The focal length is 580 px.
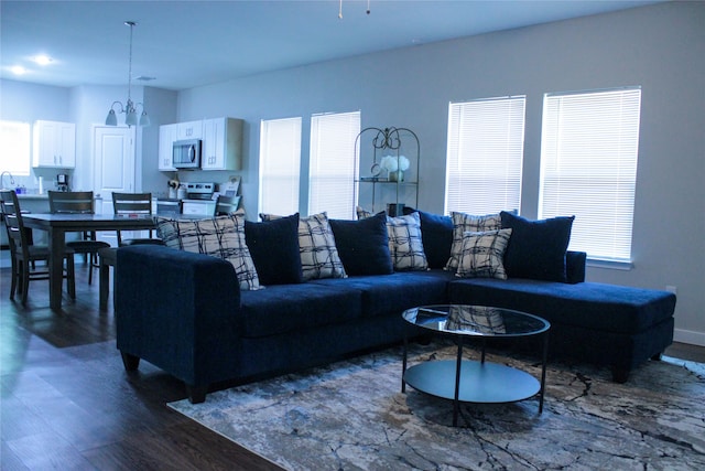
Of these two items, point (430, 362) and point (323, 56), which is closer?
point (430, 362)

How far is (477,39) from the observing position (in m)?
5.55

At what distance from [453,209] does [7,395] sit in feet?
13.7

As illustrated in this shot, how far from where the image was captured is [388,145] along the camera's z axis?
625 cm

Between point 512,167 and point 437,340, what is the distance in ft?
6.52

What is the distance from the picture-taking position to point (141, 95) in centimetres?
890

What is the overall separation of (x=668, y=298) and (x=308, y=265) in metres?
2.37

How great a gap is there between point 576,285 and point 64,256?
4.24 m

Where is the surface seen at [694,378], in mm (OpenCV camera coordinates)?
(2084, 872, 3516)

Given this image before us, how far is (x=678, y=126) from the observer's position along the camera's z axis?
14.6ft

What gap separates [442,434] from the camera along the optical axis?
257cm

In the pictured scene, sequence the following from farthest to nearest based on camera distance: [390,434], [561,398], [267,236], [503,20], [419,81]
[419,81] > [503,20] > [267,236] > [561,398] > [390,434]

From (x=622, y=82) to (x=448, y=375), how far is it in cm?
310

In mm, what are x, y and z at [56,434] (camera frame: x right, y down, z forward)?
(-1267, 850, 2473)

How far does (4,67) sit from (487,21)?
6.67 metres

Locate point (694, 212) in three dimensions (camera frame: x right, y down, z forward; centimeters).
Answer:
(259, -18, 438)

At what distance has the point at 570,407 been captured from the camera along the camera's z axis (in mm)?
2951

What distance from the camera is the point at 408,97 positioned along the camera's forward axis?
6102 millimetres

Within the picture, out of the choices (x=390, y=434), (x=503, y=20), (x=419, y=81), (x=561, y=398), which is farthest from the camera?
(x=419, y=81)

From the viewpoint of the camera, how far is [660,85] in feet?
14.8

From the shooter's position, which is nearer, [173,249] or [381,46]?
[173,249]

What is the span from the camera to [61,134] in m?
9.15
